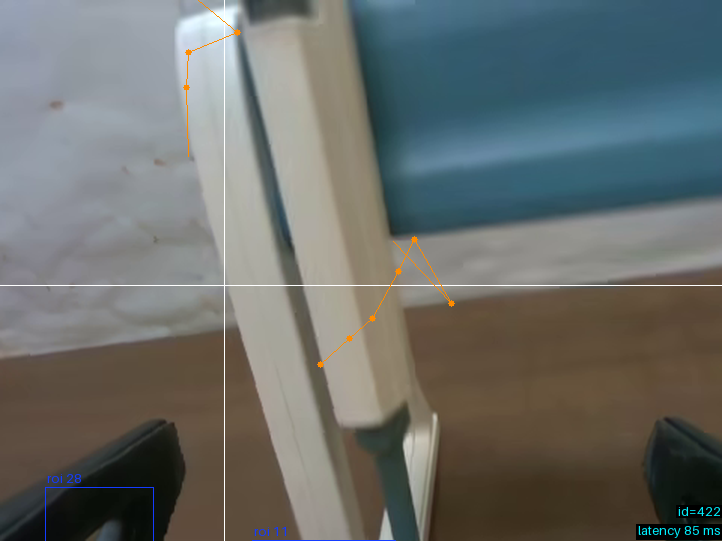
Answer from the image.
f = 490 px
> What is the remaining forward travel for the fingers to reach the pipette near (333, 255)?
roughly 45 millimeters
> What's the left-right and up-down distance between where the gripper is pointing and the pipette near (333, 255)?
left: 22 millimeters, up: 20 millimeters
